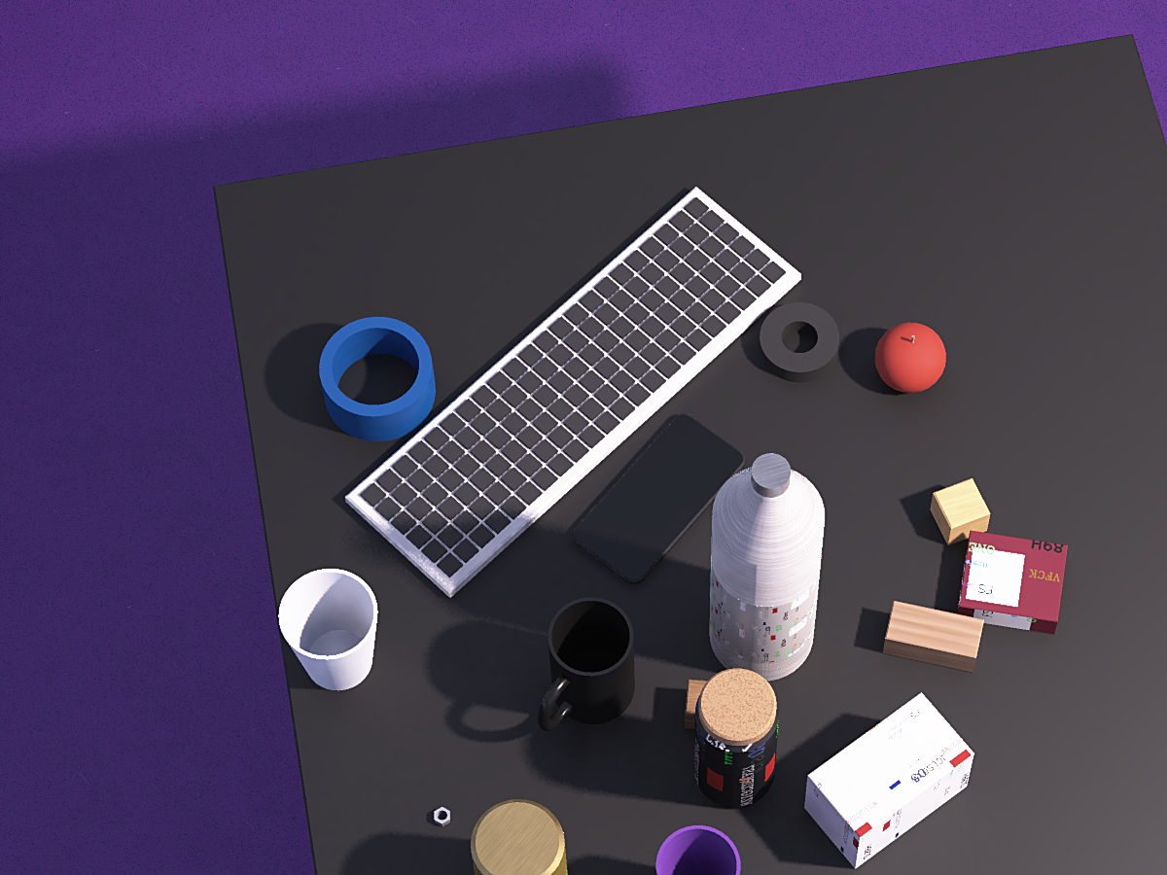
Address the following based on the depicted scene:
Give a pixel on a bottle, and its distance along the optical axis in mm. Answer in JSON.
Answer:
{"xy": [765, 568], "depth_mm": 2546}

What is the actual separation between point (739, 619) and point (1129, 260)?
547mm

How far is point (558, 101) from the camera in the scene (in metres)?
4.045

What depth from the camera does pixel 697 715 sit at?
2595mm

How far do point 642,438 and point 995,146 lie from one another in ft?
1.433

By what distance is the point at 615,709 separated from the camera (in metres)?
2.720

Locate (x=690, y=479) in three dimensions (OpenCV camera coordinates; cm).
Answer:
(9.3, 3.6, 282.7)

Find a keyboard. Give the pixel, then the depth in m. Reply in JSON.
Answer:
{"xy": [572, 391], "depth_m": 2.859}

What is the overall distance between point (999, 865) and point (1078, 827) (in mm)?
74

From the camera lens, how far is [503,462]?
282.9 centimetres

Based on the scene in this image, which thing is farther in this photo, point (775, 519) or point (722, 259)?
point (722, 259)

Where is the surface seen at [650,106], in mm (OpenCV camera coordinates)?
(82, -408, 4038)

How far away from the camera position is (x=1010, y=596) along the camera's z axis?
274.9 cm

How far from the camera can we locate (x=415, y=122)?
4.036 m

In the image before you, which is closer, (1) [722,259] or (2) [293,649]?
(2) [293,649]

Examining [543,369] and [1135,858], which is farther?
[543,369]

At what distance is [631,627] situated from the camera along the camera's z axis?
266.1cm

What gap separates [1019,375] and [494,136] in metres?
1.290

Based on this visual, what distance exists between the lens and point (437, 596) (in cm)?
279.2
